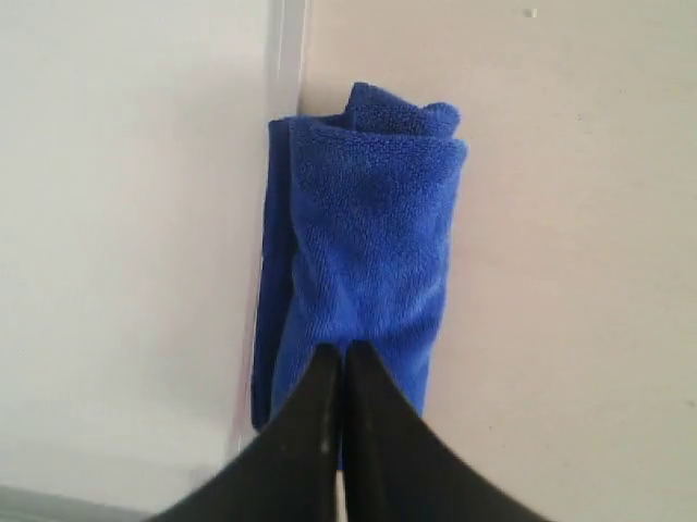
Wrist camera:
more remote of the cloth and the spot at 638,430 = The spot at 638,430
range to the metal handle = No metal handle in this image
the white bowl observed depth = No white bowl in view
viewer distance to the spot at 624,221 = 233 mm
